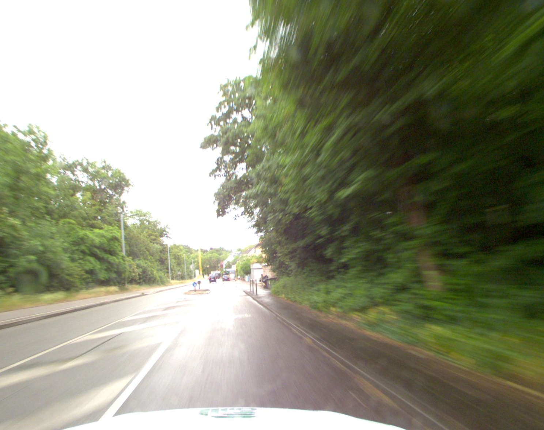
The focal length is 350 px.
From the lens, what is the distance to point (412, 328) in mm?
7017

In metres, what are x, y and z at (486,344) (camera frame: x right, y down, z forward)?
(2.75, 1.69, 4.82)

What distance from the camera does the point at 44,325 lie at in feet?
33.8

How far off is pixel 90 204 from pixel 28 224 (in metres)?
29.3

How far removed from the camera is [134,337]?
317 inches

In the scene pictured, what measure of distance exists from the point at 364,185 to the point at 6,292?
1899 cm

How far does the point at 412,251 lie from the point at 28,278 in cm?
1961

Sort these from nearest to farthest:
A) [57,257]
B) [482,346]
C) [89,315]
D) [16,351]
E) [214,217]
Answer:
[482,346] → [16,351] → [89,315] → [57,257] → [214,217]

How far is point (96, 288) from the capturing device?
26980 mm

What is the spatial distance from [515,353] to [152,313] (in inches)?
490

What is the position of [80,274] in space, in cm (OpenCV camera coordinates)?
(-1595, 474, 2719)

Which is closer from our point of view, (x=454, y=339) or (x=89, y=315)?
(x=454, y=339)

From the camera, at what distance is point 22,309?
1537 centimetres

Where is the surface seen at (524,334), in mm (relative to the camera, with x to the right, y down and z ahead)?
(3445, 1664, 5235)

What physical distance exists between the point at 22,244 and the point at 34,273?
12.5ft

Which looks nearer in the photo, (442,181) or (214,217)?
(442,181)

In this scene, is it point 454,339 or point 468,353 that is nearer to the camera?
point 468,353

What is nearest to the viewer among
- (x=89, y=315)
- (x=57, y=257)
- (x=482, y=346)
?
(x=482, y=346)

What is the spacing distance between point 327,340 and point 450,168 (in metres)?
3.85

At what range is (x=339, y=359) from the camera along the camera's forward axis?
6.00 m

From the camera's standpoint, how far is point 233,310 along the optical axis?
579 inches

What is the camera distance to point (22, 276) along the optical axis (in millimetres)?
17841

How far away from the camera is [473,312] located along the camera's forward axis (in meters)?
6.31
